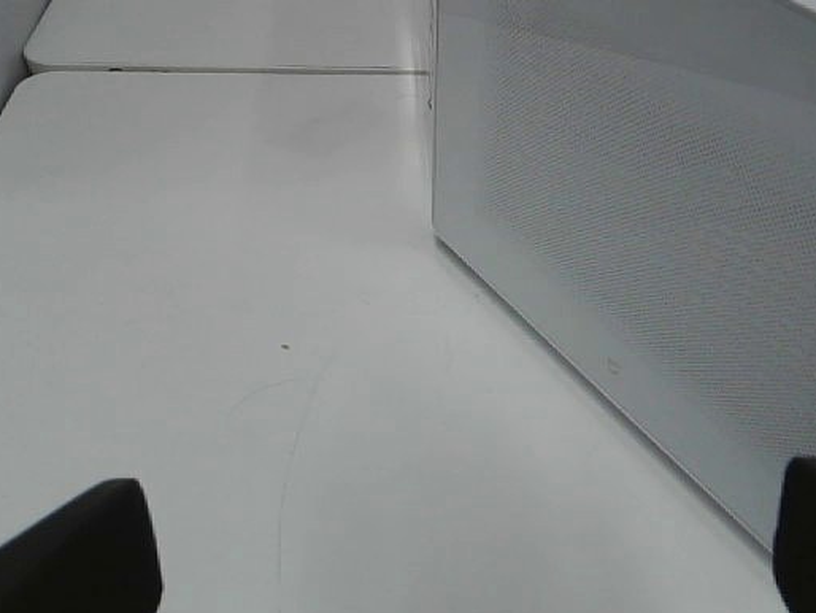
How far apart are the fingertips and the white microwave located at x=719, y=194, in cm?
The fingertips are 25 centimetres from the white microwave located at x=719, y=194.

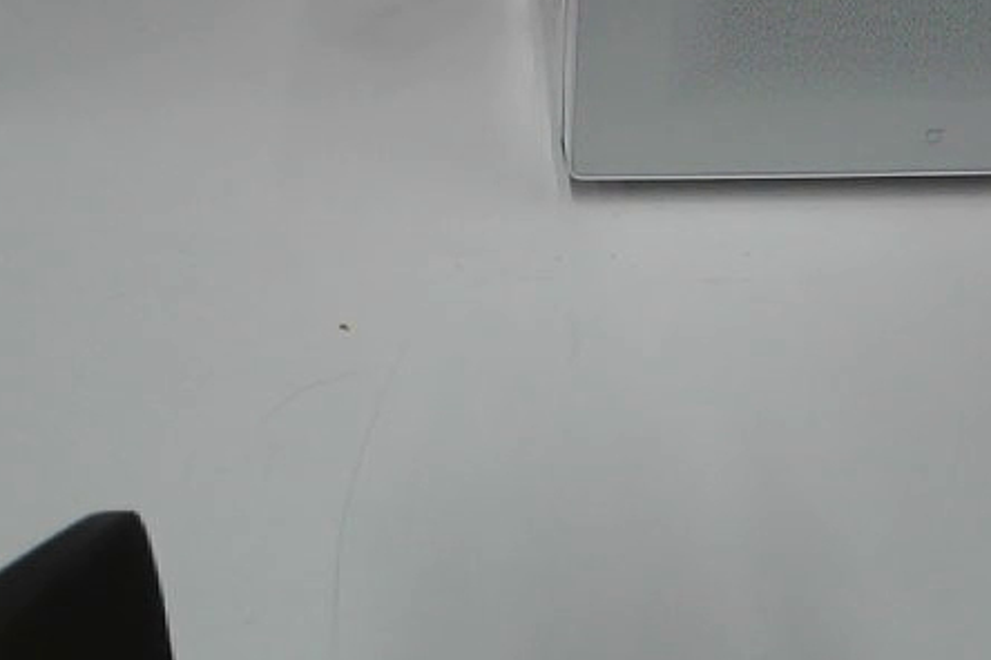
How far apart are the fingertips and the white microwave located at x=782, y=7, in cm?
The fingertips are 40 centimetres from the white microwave located at x=782, y=7.

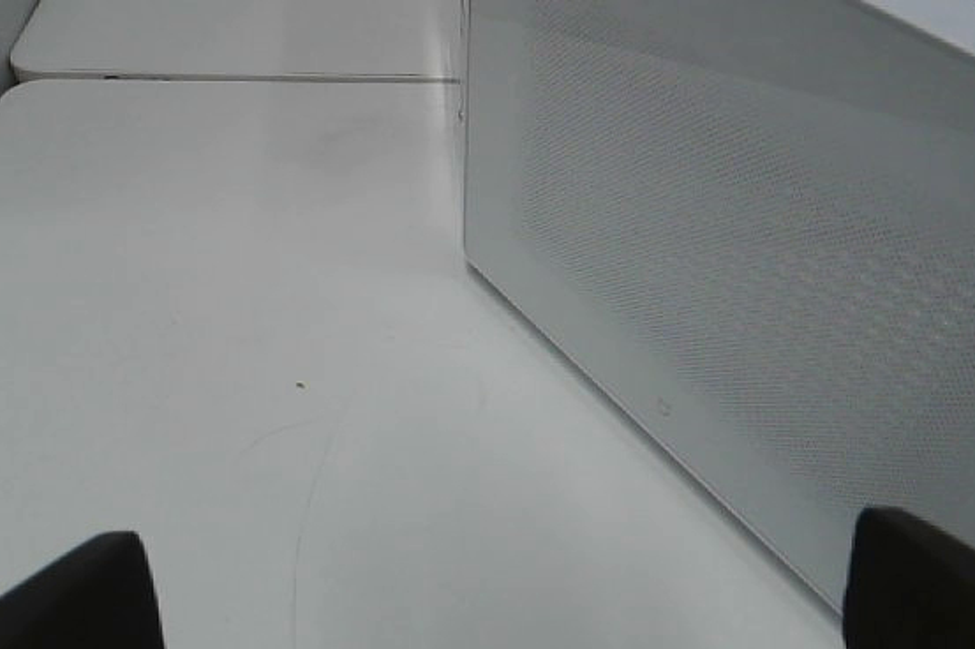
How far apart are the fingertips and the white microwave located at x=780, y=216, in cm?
The fingertips are 25 centimetres from the white microwave located at x=780, y=216.

